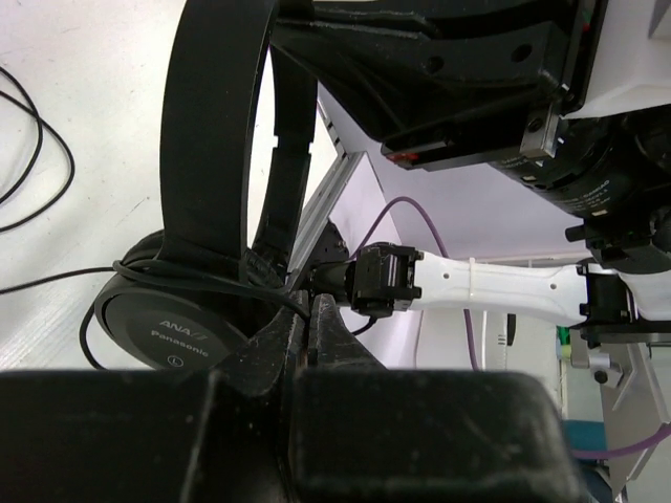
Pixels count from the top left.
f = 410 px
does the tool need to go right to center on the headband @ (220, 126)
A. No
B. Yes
A
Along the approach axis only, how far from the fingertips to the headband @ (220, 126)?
2.1 cm
